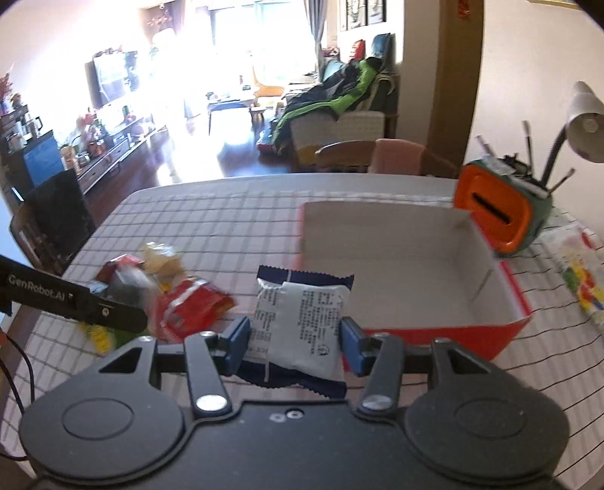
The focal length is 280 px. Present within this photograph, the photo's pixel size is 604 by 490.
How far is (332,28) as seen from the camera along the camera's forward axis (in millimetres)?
3486

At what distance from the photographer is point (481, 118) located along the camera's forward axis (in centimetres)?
93.1

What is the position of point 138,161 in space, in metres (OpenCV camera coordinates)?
(-2.068, -1.290, 3.117)

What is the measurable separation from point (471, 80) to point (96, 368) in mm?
2746

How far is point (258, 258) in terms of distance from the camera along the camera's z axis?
0.489 m

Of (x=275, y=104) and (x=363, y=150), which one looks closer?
(x=363, y=150)

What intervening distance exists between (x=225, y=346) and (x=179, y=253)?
1.487ft

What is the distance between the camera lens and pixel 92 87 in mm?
2249

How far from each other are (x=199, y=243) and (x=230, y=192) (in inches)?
7.80

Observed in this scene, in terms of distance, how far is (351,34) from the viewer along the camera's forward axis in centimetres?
274.9

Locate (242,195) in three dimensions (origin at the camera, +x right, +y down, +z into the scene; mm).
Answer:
(-127, -152, 649)

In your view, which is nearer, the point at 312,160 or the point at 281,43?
the point at 312,160

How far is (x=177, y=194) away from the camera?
0.678m

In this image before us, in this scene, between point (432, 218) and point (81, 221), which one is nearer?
point (432, 218)

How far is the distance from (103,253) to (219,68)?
460.7 centimetres

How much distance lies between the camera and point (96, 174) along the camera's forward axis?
231.8 centimetres

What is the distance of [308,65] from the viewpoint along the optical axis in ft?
13.002

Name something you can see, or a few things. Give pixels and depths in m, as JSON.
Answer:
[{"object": "white packet", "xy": [302, 320], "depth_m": 0.123}]
